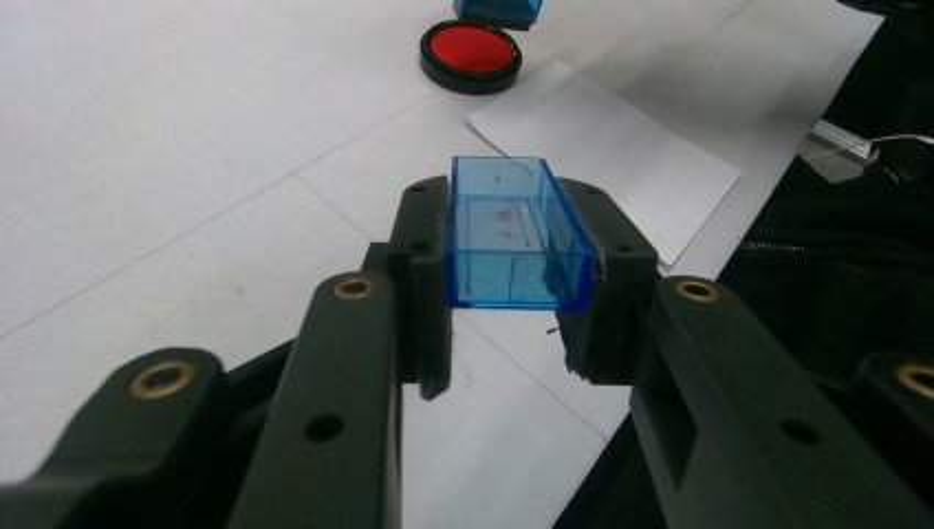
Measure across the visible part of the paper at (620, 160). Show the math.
Actual span: about 14.5 cm
Edge pixels: (515, 89), (706, 219)
Apparent span = sqrt((706 - 515)^2 + (219 - 89)^2) = 231 px
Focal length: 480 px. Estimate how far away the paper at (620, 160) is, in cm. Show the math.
Depth = focal length * actual span / apparent span = 480 * 14.5 / 231 = 30.1 cm
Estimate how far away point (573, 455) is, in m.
0.188
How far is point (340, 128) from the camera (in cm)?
27.4
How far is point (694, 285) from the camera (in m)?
0.084
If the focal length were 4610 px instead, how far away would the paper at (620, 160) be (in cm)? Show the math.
Depth = focal length * actual span / apparent span = 4610 * 14.5 / 231 = 289.4 cm
